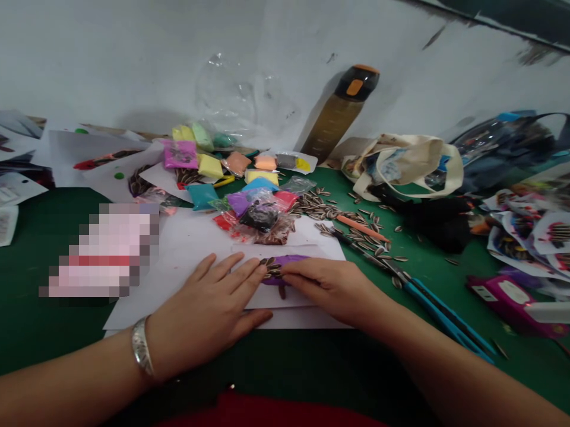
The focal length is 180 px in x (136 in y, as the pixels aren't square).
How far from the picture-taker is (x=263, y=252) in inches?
10.85

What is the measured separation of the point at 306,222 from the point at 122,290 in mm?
286

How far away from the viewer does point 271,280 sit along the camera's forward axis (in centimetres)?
24.7

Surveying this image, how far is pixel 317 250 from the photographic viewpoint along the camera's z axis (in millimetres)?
300

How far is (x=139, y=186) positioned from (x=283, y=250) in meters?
0.265

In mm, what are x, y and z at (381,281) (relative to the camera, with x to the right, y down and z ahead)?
(149, 141, 309)

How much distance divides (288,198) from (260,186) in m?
0.060

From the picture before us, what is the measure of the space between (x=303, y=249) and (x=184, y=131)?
0.377 m

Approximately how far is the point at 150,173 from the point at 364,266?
406 mm

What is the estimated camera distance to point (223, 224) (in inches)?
11.19

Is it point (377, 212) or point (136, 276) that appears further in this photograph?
point (377, 212)

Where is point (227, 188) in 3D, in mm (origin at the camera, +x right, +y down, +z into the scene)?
(-115, -65, 352)

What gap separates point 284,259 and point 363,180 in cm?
30.8

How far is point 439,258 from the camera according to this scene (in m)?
0.381

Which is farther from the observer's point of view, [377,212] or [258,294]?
[377,212]

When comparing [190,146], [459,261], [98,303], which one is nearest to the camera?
[98,303]

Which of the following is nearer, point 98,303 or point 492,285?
point 98,303

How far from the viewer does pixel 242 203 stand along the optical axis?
297 millimetres

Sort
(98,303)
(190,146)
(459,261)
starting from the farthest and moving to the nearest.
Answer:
(459,261)
(190,146)
(98,303)

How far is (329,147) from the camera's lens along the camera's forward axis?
1.536 feet

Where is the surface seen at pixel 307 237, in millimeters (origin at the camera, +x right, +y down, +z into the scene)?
(37, 54, 321)

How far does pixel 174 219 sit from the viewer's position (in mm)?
270

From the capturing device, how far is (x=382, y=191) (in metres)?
0.445
